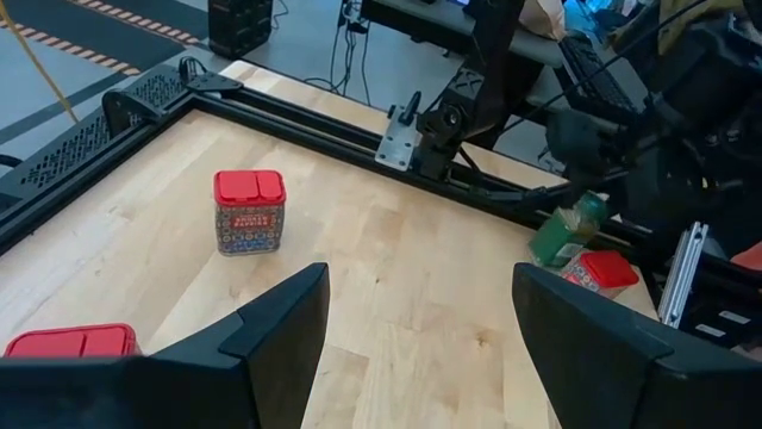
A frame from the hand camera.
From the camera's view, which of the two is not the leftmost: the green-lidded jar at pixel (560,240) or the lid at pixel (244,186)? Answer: The green-lidded jar
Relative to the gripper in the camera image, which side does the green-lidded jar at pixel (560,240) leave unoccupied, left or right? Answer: Left
